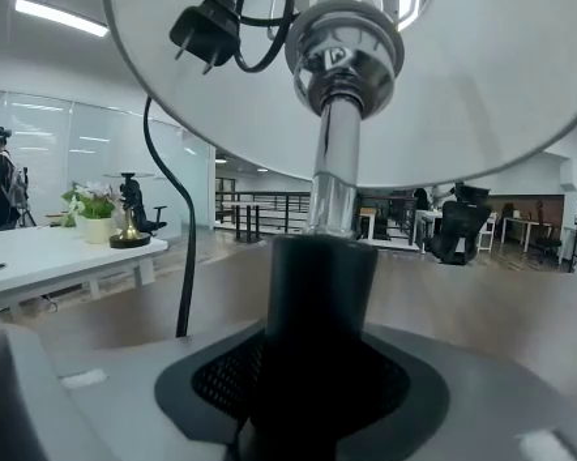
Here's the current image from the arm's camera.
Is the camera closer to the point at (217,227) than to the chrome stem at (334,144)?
No.

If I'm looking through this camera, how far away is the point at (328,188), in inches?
Around 3.2 inches.

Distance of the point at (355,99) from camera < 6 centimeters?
No.

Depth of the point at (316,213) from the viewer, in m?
About 0.082 meters from the camera.

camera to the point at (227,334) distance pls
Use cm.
Around 8.4 centimeters.

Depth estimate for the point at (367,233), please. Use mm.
Somewhere near 2666 millimeters.

